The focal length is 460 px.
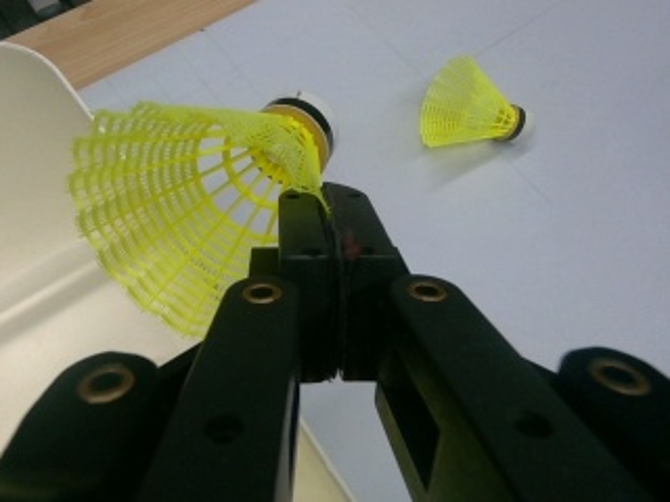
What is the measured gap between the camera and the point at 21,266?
0.27 metres

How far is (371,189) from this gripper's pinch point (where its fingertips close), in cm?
23.4

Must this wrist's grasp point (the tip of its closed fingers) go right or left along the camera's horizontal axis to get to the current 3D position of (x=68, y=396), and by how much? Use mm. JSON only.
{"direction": "left", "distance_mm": 30}

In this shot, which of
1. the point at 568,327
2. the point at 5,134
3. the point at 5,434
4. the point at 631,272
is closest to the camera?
the point at 5,134

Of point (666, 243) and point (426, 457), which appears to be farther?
point (666, 243)

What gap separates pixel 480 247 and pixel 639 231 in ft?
0.41

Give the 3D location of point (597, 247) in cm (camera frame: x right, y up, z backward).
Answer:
(18.9, 0.2, -34.5)

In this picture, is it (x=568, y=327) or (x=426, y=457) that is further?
(x=568, y=327)

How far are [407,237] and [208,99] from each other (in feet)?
0.60

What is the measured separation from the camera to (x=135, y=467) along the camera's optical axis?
0.05 metres

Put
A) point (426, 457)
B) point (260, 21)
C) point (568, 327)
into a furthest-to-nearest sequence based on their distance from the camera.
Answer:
1. point (260, 21)
2. point (568, 327)
3. point (426, 457)

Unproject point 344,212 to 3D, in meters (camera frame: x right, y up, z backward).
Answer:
(0.002, 0.009, -0.111)

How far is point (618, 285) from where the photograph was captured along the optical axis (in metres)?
0.34

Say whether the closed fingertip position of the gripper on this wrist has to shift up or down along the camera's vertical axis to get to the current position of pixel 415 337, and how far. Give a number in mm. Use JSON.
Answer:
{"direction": "down", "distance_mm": 18}

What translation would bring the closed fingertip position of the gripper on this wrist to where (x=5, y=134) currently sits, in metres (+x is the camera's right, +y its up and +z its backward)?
(-0.150, 0.050, -0.092)

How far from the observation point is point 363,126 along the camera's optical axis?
0.35 meters

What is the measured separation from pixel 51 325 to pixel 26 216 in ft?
0.22

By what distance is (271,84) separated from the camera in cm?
35.6

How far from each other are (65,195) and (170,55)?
160 millimetres

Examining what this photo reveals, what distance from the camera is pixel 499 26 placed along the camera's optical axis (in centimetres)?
41.3

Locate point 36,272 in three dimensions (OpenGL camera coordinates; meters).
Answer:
(-0.190, -0.014, -0.272)

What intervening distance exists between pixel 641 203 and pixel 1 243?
1.457 feet

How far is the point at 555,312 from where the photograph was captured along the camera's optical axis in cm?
32.2

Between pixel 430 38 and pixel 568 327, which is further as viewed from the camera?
pixel 430 38

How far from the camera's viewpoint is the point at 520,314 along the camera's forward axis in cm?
31.8

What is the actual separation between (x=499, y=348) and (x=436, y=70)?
0.36 metres

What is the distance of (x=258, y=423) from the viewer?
0.173 ft
